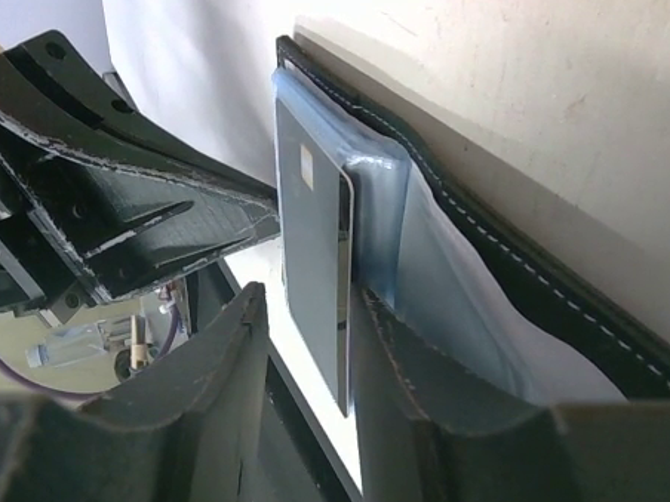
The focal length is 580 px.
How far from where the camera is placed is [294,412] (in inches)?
11.20

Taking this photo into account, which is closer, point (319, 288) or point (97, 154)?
point (319, 288)

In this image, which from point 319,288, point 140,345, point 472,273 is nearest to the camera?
point 472,273

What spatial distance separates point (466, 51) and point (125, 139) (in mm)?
139

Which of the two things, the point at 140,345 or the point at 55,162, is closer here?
the point at 55,162

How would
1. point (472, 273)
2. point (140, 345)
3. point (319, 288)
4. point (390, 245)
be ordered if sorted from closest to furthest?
point (472, 273) < point (390, 245) < point (319, 288) < point (140, 345)

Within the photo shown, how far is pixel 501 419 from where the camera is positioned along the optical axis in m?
0.069

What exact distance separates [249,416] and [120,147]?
135 millimetres

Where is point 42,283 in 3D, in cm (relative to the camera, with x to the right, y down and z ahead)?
(-11.2, 1.2, 21.7)

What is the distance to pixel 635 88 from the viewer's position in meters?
0.087

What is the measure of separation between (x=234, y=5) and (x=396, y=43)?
0.119 m

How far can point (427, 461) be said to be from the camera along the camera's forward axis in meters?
0.051

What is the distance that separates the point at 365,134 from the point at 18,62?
0.145 m

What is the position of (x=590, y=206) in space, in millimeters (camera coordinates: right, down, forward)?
(44, -8, 100)

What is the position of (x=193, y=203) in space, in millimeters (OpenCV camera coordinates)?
(-52, -18, 211)

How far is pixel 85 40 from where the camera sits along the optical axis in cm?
67.3

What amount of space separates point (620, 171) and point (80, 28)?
71.4 cm

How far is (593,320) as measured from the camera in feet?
0.320

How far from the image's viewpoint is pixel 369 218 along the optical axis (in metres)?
0.138

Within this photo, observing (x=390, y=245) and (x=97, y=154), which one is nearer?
(x=390, y=245)

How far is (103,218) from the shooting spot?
0.220 meters

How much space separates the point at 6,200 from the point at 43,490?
198 mm

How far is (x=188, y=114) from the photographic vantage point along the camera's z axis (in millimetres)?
343
